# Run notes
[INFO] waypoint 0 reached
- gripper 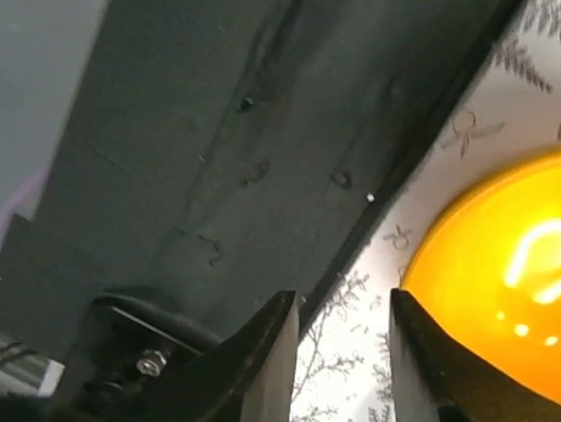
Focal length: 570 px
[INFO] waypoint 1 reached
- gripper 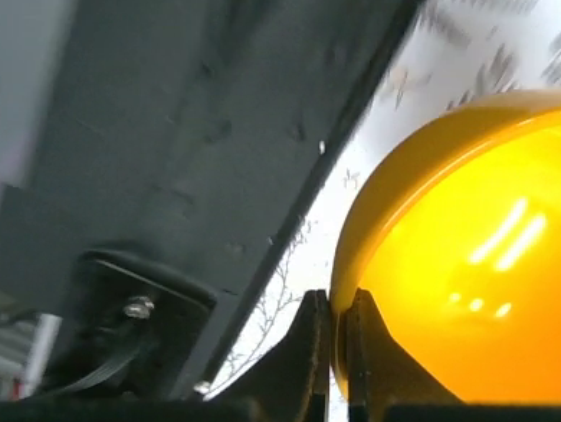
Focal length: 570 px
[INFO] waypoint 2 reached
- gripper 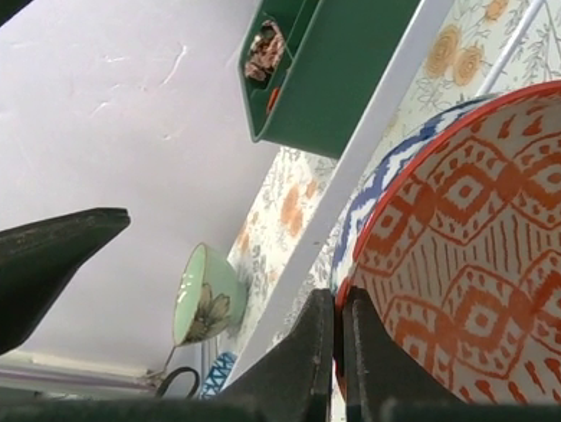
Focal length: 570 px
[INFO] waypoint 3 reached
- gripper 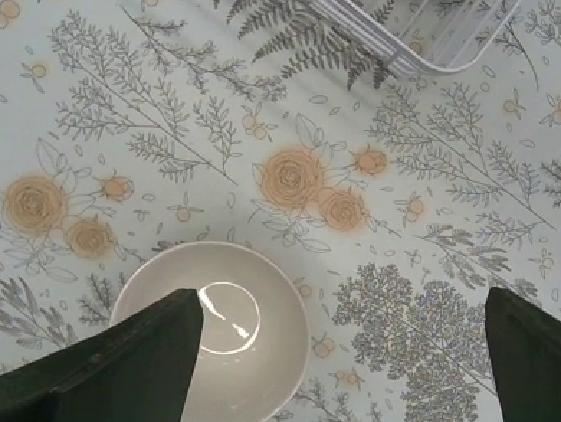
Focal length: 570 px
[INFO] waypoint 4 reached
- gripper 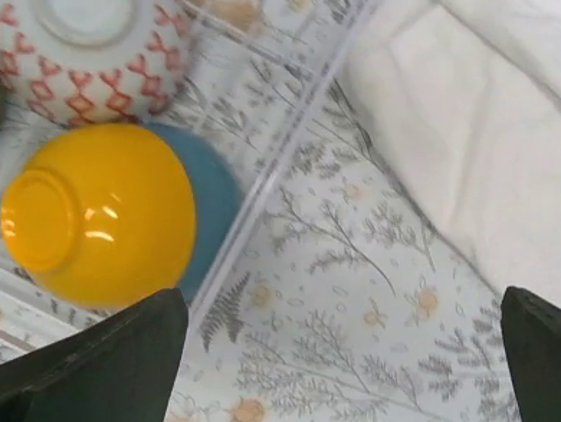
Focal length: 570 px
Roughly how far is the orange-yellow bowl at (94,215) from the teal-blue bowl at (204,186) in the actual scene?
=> Straight line: 2.6 in.
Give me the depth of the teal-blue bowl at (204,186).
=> That's 13.2 in.
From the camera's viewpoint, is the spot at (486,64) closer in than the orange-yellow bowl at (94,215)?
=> No.
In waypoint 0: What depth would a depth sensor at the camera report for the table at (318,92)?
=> 8.0 in, roughly.
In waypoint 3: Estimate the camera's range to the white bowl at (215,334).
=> 15.5 in.
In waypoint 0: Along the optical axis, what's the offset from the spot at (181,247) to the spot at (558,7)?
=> Roughly -2.7 in.
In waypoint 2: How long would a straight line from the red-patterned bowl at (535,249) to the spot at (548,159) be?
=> roughly 1.3 in
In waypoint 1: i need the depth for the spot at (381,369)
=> Approximately 3.5 in.
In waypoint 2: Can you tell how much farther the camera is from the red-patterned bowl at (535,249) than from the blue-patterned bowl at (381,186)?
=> Just about 1.7 in.
